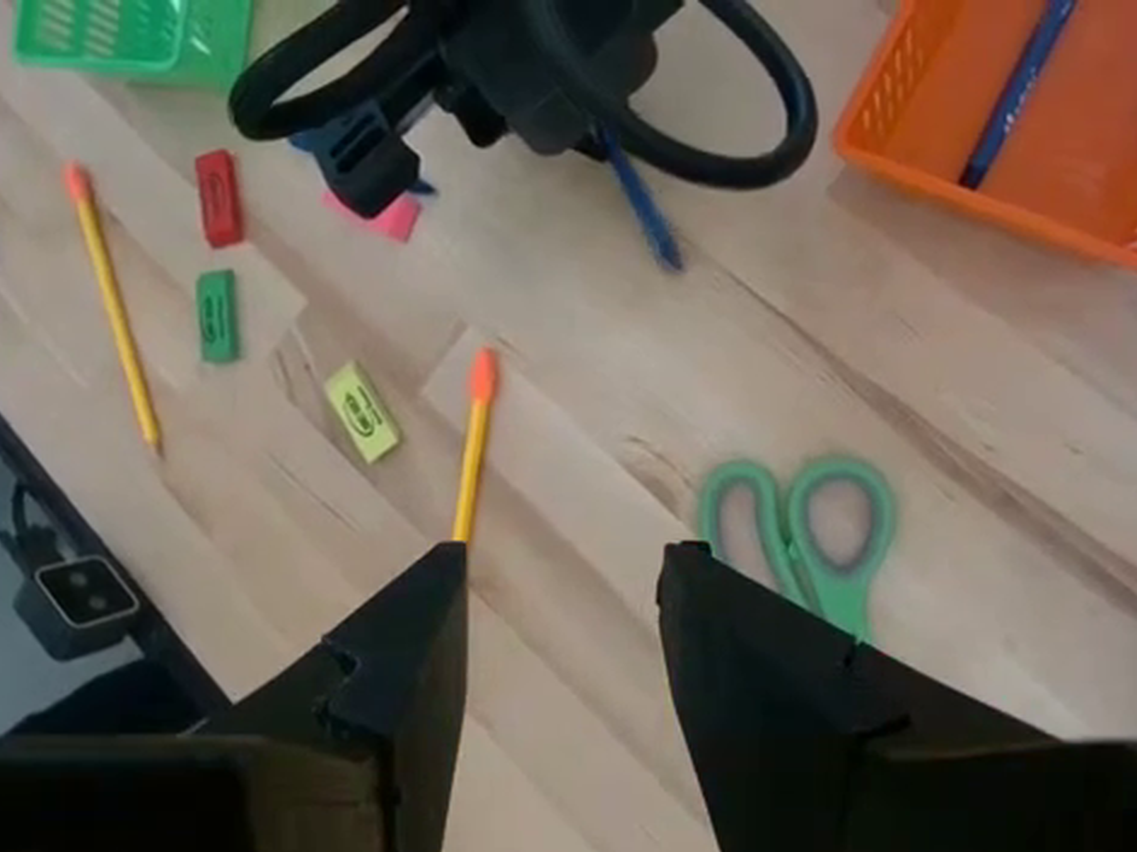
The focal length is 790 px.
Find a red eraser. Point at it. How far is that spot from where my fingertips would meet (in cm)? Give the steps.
Where the fingertips would meet: pixel (575, 574), depth ≈ 10.9 cm
Red eraser: pixel (218, 167), depth ≈ 41.6 cm
Forward = object depth - fingertip depth = 41.6 - 10.9 = 30.7 cm
Right of the fingertips ≈ -16.0 cm
Down from the fingertips ≈ -16.4 cm
Total distance = √(forward² + right² + down²) = √(30.7² + (-16.0)² + (-16.4)²) = 38.3 cm
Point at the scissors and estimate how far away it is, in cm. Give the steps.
Position in the image: (824, 582)
Edges: (700, 510), (885, 556)
Apparent size = √((885 - 700)² + (556 - 510)²) = 191 px
True size ≈ 7.3 cm
Distance from the camera = focal length × true size / apparent size = 790 × 7.3 / 191 = 30.2 cm
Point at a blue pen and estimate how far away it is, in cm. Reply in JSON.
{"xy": [1044, 47], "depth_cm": 28.0}
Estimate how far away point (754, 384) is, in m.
0.325
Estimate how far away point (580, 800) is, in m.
0.354
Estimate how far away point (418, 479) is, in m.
0.381
